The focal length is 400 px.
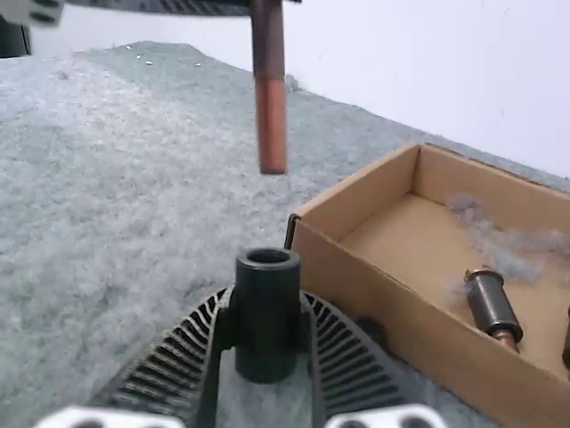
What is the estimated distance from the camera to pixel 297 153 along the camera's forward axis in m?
0.33

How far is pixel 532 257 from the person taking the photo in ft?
0.80

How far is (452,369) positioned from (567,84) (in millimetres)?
282

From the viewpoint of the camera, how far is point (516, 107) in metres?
0.35

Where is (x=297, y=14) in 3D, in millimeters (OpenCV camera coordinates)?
(19, -207, 428)

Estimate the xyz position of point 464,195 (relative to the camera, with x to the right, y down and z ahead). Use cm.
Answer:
(12.5, -1.0, 27.4)

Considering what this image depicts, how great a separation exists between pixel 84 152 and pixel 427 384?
26.7 centimetres

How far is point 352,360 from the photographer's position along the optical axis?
0.09 meters

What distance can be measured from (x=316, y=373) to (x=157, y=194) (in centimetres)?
20.1

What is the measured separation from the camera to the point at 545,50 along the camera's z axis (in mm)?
320

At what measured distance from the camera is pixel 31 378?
155mm

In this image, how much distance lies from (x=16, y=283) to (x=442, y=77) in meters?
0.36

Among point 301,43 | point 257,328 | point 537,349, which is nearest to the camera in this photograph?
point 257,328

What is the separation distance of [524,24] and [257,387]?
33.7 cm

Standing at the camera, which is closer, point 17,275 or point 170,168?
point 17,275

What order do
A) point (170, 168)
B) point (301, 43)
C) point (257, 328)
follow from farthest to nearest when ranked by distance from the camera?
point (301, 43) > point (170, 168) > point (257, 328)

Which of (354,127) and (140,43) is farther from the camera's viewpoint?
(140,43)

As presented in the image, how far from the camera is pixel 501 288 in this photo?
20.1 cm

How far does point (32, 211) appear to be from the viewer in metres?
0.23

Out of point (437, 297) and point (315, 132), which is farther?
point (315, 132)

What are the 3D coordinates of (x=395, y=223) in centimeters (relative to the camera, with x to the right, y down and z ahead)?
(7.5, 0.8, 26.4)

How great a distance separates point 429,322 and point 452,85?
0.931 feet

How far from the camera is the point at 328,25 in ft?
1.36
